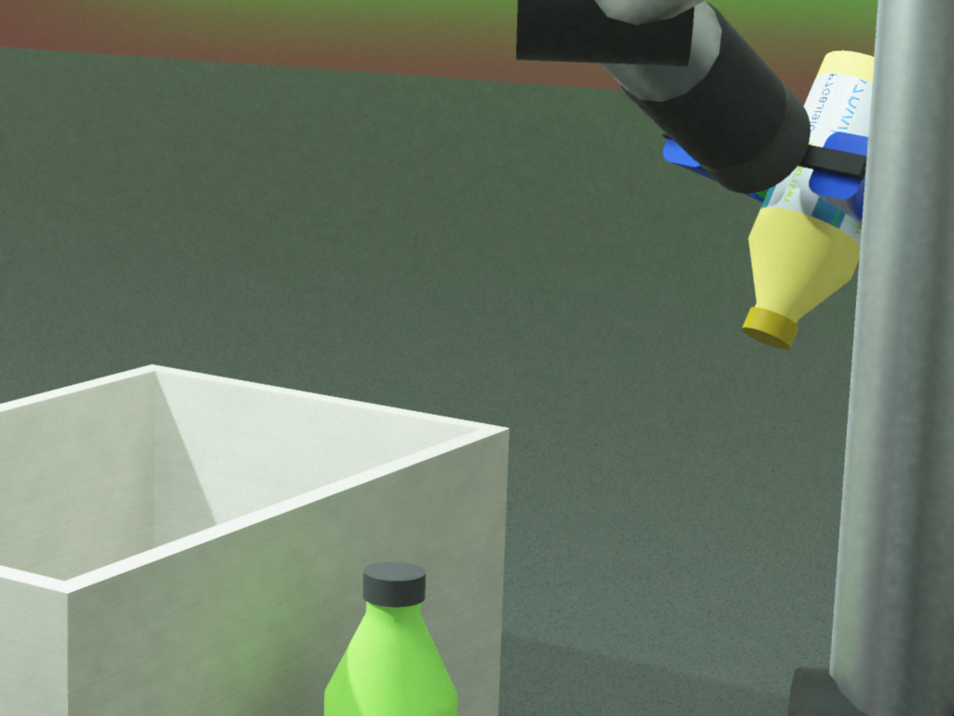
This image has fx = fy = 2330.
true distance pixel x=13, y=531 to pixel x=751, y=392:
1.22 m
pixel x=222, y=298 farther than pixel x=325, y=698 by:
1.72 m
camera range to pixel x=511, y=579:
1.78 m
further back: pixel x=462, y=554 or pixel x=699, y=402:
Pixel x=699, y=402
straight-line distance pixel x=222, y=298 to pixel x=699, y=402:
0.71 m
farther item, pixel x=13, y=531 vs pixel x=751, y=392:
Pixel x=751, y=392
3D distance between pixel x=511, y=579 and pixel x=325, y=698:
0.67 m
